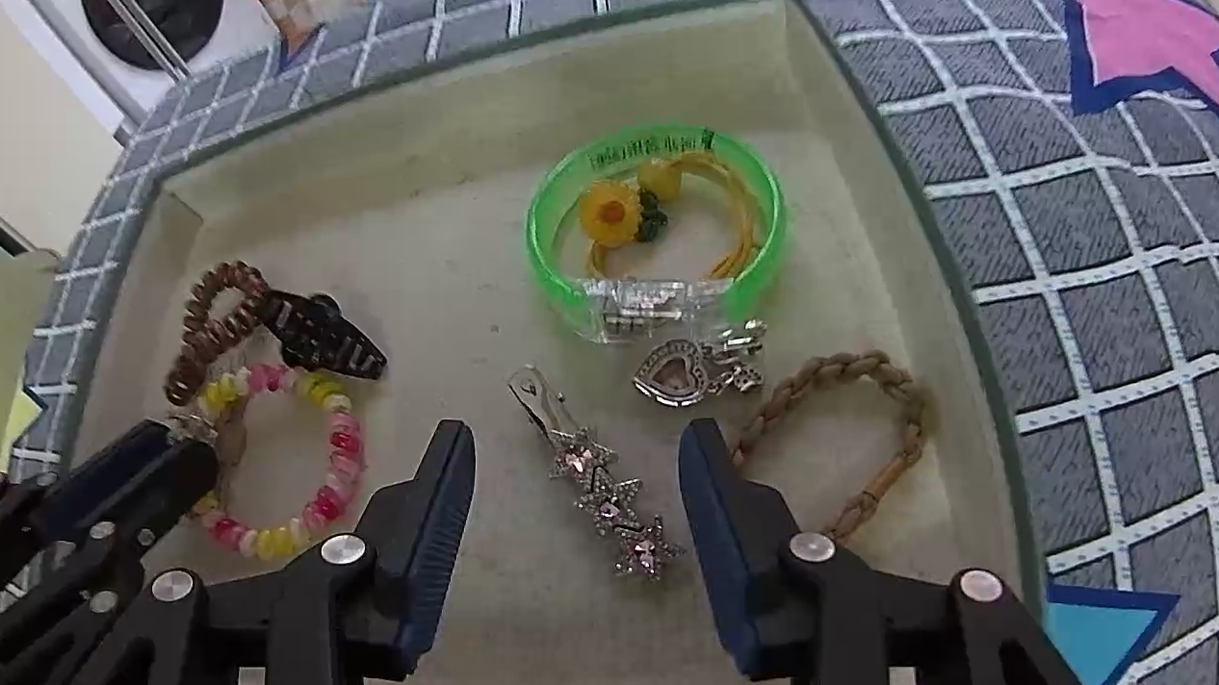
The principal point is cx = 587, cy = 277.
x, y, z in m of the rhinestone star hair clip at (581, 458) relative to the camera (x right, y down, z forward)?
(0.002, 0.042, 0.141)

With axes x right, y down, z forward, give the vector in m that goes from the camera to the silver heart pendant.
(0.026, 0.022, 0.146)

